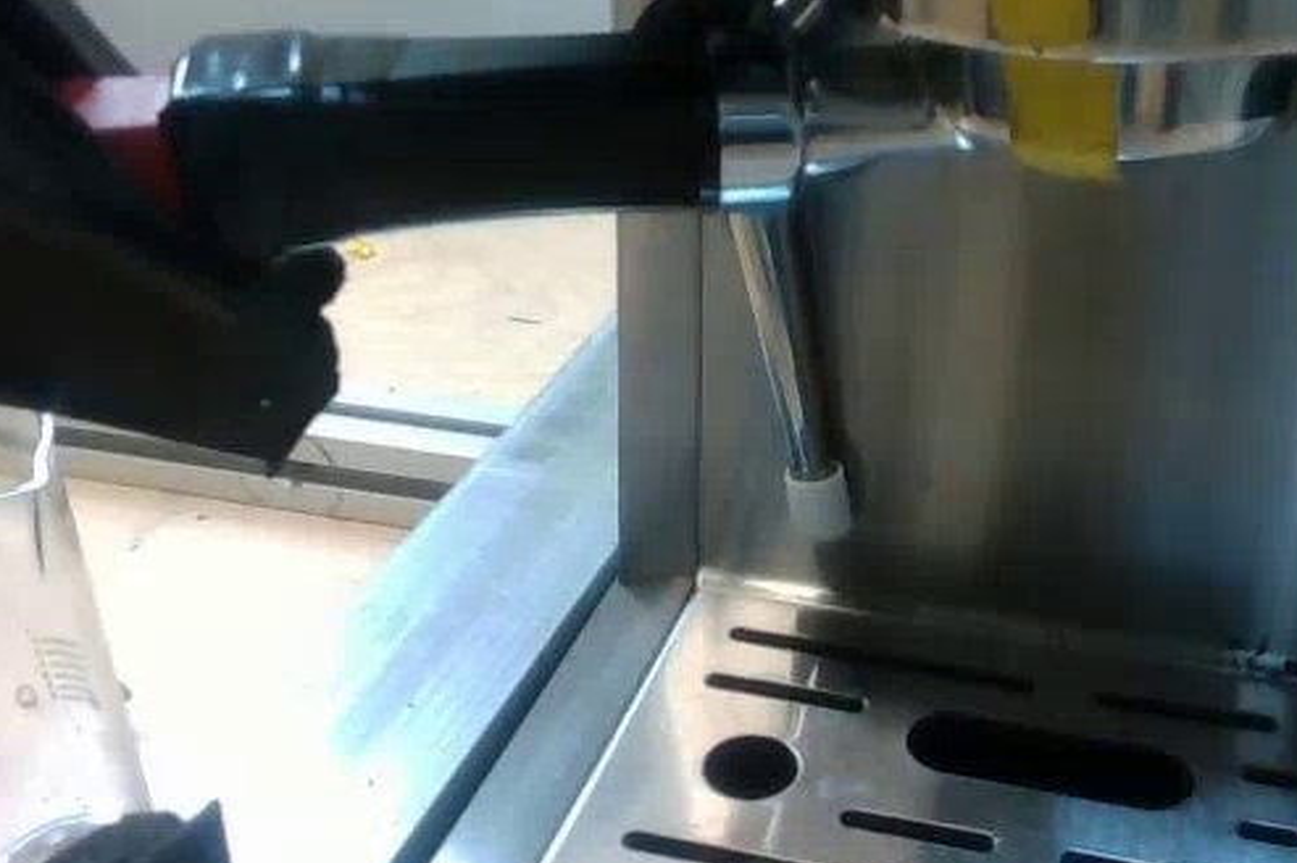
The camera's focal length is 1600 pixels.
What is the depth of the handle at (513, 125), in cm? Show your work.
Real size: about 7.2 cm
Opposite edges: (174, 154), (714, 109)
Size in the image = sqrt((714 - 174)^2 + (154 - 109)^2) = 542 px
Depth = focal length * real size / size in the image = 1600 * 7.2 / 542 = 21.3 cm
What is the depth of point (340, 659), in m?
0.351
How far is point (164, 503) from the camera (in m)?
0.505
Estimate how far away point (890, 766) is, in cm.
31.6
